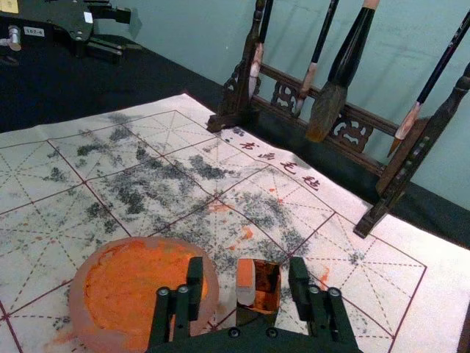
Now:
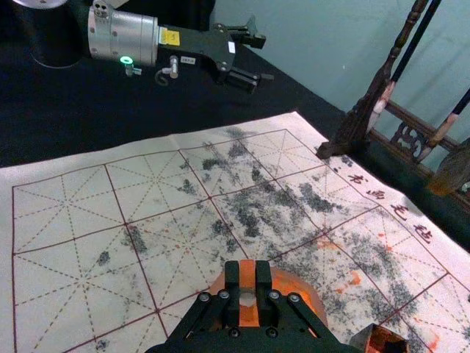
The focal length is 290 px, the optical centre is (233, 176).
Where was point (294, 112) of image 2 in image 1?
[184, 93]
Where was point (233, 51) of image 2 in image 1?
[90, 22]
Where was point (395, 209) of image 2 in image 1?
[285, 166]
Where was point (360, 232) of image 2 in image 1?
[252, 190]
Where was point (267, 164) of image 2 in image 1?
[154, 143]
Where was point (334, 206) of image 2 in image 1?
[226, 172]
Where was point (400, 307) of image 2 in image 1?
[293, 251]
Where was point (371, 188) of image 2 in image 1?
[263, 152]
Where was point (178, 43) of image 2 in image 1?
[16, 11]
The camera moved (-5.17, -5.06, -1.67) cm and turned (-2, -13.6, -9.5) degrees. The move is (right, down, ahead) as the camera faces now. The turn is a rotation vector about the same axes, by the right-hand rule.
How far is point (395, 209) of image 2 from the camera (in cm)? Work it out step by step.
In image 1: (285, 166)
Lens distortion: small
Without the rotation = (285, 166) rotated by (2, 13.6, 9.5) degrees = (362, 170)
Disparity in y = 170 - 209 = -39 px
Pixels from centre = 170 - 176 = -6 px
Depth = (focal length · move down - pixels from centre · move ahead) / disparity = (290 · (-5.06) - (-6) · (-1.67)) / (-39) = (-1467.4 - 10.02) / (-39) = -1477.42 / (-39) = 37.9 cm
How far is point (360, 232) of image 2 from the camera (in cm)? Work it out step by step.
In image 1: (252, 190)
Lens distortion: small
Without the rotation = (252, 190) rotated by (2, 13.6, 9.5) degrees = (321, 189)
Disparity in y = 189 - 232 = -43 px
Pixels from centre = 189 - 176 = 13 px
Depth = (focal length · move down - pixels from centre · move ahead) / disparity = (290 · (-5.06) - 13 · (-1.67)) / (-43) = (-1467.4 - (-21.71)) / (-43) = -1445.69 / (-43) = 33.6 cm
